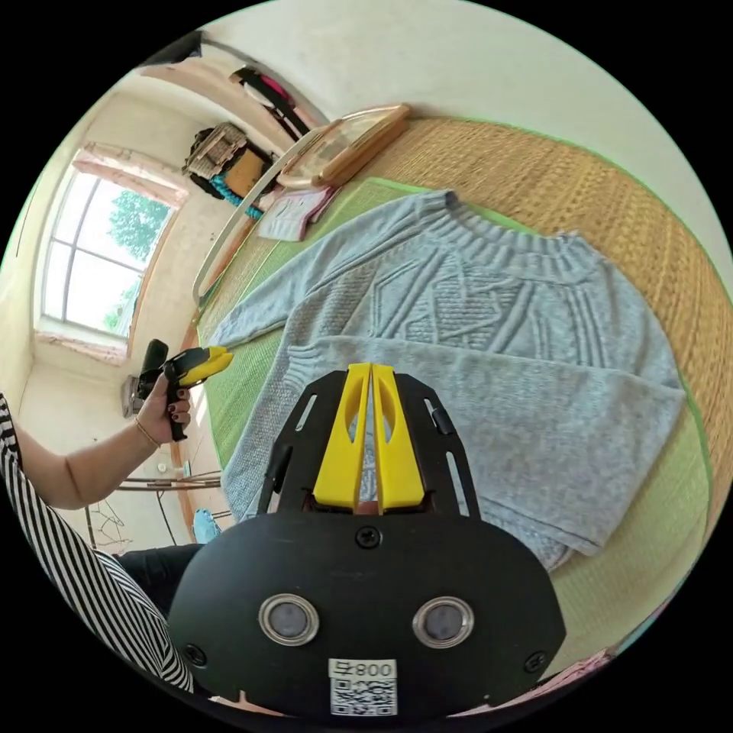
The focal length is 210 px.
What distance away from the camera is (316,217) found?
434 mm

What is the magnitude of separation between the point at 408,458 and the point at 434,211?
1.090 ft

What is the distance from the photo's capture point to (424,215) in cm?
26.2

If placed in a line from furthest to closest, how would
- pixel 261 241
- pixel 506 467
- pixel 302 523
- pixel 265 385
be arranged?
pixel 261 241, pixel 265 385, pixel 506 467, pixel 302 523

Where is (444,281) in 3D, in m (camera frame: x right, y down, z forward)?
(0.092, -0.113, 0.243)

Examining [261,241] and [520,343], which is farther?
[261,241]

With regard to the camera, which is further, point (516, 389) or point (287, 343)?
point (287, 343)

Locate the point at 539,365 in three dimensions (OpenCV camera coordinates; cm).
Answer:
(16.6, -0.7, 17.2)

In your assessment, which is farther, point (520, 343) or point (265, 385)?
point (265, 385)

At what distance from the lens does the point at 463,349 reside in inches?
8.57

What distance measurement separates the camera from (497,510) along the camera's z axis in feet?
0.558

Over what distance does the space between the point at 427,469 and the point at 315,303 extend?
322mm

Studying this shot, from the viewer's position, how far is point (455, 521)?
0.047 meters

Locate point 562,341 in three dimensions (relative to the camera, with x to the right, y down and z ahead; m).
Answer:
(0.196, -0.031, 0.165)

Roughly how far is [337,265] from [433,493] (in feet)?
1.168

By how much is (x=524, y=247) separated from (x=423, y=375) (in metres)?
0.205

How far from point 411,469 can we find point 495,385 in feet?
0.563

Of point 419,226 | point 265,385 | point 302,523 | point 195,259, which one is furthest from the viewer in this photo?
point 195,259

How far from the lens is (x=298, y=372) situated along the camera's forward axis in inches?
13.15

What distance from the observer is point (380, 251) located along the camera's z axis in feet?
0.991

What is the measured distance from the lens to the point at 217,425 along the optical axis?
20.12 inches

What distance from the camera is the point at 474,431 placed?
19.9cm

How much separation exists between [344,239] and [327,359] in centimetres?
23.5
